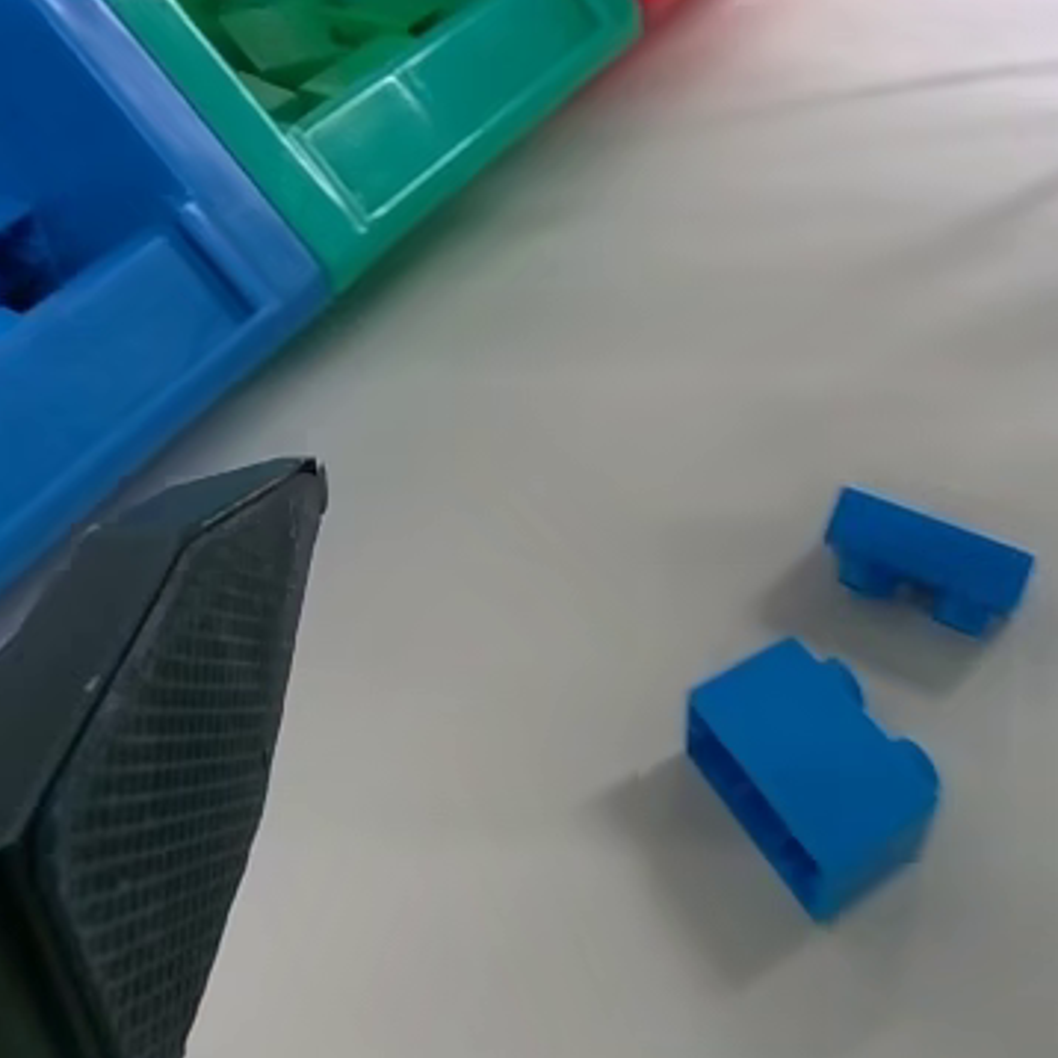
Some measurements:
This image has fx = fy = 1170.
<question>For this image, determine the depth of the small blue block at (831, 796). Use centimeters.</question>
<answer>15.2 cm.</answer>
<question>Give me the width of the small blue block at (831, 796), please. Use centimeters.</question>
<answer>2.3 cm.</answer>
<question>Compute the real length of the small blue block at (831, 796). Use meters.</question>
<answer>0.033 m.</answer>
